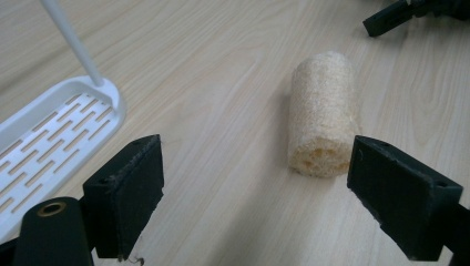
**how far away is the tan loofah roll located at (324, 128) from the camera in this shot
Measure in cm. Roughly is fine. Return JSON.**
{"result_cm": 14}

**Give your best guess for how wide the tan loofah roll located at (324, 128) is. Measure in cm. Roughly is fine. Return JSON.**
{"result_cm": 4}

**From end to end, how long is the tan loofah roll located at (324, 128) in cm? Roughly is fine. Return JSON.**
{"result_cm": 9}

